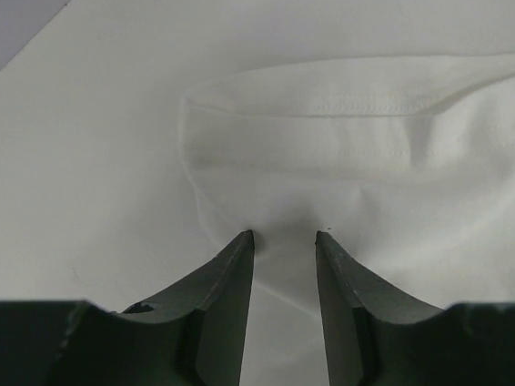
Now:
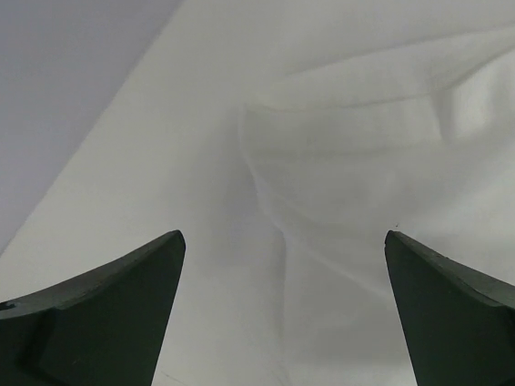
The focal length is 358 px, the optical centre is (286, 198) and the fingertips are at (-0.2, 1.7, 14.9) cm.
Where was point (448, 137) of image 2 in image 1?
[418, 165]
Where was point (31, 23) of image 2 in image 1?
out of view
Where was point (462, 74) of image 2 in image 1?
[443, 99]
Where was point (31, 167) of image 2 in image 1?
out of view
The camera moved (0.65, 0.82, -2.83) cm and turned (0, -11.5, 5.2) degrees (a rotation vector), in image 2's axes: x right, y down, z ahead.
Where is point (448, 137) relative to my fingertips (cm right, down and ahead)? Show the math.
Match in image 1: (418, 165)
Lens distortion: small
With the camera's turn undone = (418, 165) rotated by (0, 11.5, -5.2) degrees = (503, 145)
Parallax in x = 503 - 448 = 55 px
Pixels from centre = 503 - 286 = 217 px
Depth = (focal length · move right - pixels from centre · move ahead) / parallax = (358 · 0.65 - 217 · (-2.83)) / 55 = (232.7 - (-614.11)) / 55 = 846.81 / 55 = 15.4 cm
Right of the camera = (x - centre x) · depth / focal length = (448 - 286) · 15.4 / 358 = 7.0 cm
Down from the camera = (y - centre y) · depth / focal length = (137 - 198) · 15.4 / 358 = -2.6 cm
From the fingertips = (right, down, depth) - fingertips = (7.0, -2.6, 15.4) - (-0.2, 1.7, 14.9) = (7.2, -4.3, 0.5) cm
Between the fingers? no
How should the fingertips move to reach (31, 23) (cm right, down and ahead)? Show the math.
Match in image 1: out of view, so can't triangulate
Estimated depth ≈ 16.6 cm
Right of the camera ≈ -12.0 cm
Down from the camera ≈ -8.2 cm
From the fingertips = (right, down, depth) - fingertips = (-12.0, -8.2, 16.6) - (-0.2, 1.7, 14.9) = (-11.8, -9.9, 1.7) cm
Between the fingers? no
